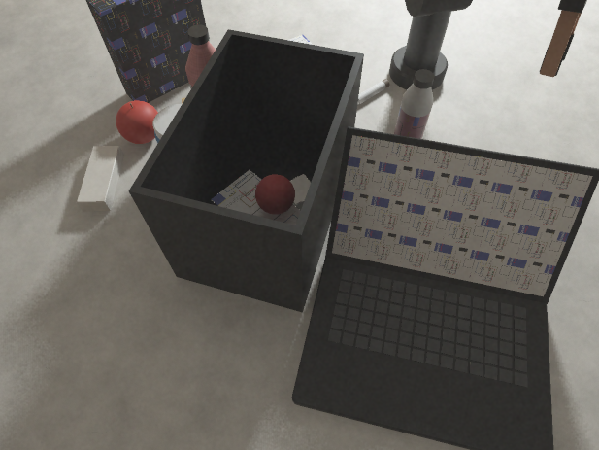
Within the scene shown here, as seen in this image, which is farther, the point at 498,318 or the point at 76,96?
the point at 76,96

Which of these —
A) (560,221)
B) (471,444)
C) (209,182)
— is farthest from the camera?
(209,182)

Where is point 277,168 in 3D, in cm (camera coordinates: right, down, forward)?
(-3.9, -9.9, 79.1)

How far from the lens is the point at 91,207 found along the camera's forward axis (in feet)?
2.429

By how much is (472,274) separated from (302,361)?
10.73 inches

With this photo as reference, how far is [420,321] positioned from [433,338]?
2.8 centimetres

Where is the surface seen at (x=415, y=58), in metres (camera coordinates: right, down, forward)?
(0.220, -0.314, 0.855)

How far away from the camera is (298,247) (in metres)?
0.491

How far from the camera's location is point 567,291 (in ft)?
2.188

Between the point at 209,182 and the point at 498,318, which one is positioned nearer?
the point at 498,318

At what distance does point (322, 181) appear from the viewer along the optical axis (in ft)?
1.718

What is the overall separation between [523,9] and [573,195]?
660 millimetres

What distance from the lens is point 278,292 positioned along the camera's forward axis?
615mm

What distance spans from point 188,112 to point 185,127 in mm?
20

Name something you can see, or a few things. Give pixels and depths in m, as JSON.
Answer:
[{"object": "ball", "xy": [275, 194], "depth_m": 0.614}, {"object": "bottle", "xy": [415, 106], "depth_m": 0.716}, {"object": "laptop", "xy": [443, 292], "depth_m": 0.654}, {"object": "marker", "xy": [373, 90], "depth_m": 0.874}]

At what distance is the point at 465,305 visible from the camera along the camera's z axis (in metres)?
0.643

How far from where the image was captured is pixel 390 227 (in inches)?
25.51

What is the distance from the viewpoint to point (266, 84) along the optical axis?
703mm
